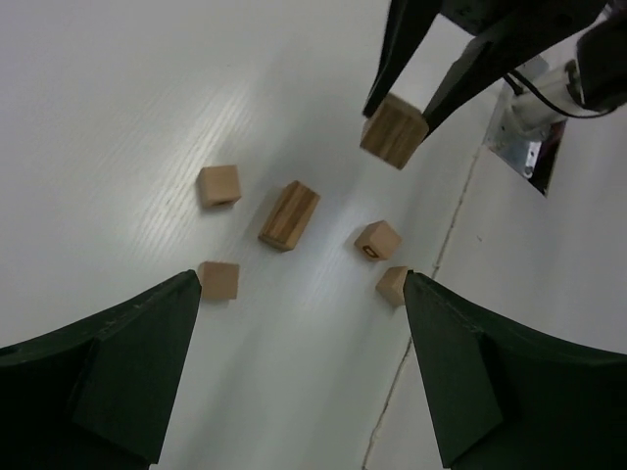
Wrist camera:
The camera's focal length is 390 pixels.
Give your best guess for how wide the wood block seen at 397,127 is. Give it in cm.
3.2 cm.

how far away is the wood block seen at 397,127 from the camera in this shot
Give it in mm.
219 mm.

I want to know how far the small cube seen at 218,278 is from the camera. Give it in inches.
12.4 in.

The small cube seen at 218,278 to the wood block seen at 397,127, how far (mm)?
187 mm.

